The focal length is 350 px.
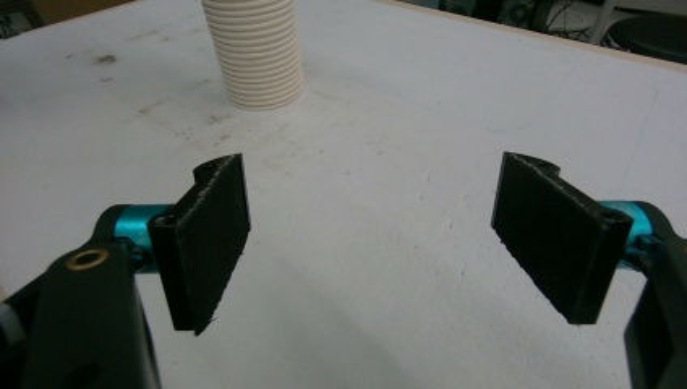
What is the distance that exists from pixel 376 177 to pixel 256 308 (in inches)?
4.65

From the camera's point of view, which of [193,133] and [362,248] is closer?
[362,248]

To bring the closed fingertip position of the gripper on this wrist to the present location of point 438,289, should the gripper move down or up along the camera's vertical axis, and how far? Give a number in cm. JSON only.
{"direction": "down", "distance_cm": 4.4}

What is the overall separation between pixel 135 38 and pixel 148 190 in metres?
0.31

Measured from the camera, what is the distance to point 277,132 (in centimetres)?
29.0

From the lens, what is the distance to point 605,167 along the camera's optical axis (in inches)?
9.69

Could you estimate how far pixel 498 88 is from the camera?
1.071 feet

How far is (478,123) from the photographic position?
28.7cm

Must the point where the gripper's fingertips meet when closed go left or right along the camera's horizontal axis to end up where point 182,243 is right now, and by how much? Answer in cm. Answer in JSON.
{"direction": "left", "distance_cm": 4.1}

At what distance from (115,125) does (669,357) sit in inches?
14.31

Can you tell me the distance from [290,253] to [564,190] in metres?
0.15

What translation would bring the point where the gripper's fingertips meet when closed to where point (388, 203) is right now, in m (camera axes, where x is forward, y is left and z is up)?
(0.117, -0.020, 0.000)

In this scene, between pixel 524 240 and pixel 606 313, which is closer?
pixel 524 240

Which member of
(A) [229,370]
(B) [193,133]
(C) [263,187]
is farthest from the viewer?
(B) [193,133]

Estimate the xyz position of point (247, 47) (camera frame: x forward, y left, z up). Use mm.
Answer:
(278, 76, 116)

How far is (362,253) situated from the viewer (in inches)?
7.96

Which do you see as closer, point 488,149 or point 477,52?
point 488,149

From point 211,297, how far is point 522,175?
8.6 cm

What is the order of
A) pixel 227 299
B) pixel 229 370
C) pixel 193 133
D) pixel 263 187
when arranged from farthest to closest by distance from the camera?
pixel 193 133 → pixel 263 187 → pixel 227 299 → pixel 229 370

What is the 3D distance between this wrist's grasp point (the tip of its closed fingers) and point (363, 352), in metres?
0.08

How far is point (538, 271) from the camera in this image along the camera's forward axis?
3.52 inches

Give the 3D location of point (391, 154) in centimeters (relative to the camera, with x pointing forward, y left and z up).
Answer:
(26.3, -3.6, 2.9)

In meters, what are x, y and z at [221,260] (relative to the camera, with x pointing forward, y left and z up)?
(0.088, 0.031, -0.017)

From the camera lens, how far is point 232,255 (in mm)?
97

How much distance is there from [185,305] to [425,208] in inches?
6.89

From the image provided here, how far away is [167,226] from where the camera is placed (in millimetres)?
69

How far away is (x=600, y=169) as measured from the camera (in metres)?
0.25
